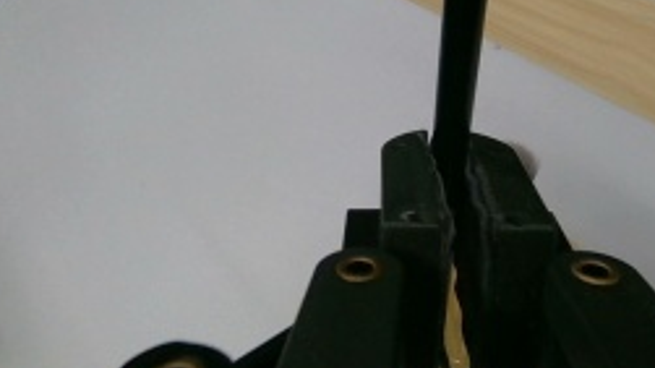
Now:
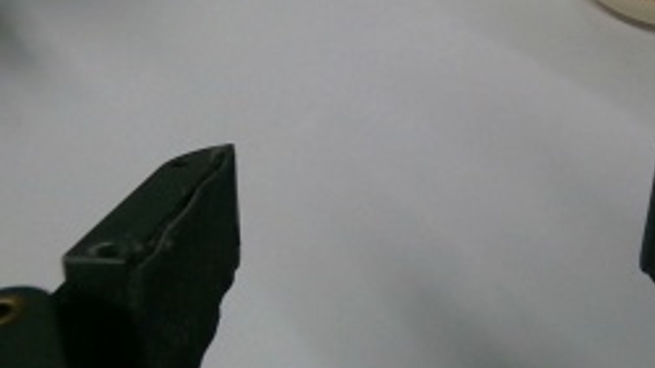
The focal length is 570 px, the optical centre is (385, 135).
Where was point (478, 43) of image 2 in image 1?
out of view
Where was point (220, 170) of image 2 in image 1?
on the gripper
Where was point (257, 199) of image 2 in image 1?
out of view
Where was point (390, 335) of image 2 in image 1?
out of view
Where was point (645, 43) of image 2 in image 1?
out of view
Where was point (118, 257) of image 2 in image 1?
on the gripper
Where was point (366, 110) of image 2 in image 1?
out of view
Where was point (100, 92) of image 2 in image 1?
out of view
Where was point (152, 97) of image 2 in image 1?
out of view
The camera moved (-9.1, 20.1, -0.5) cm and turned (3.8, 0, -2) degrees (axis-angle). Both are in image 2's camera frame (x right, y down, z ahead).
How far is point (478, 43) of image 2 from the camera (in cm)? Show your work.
Same point in image 1: out of view, so can't triangulate
Depth by eye ≈ 23.2 cm
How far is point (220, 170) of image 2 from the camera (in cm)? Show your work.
Same point in image 1: it moves with the camera, so can't triangulate
Depth by eye ≈ 9.0 cm
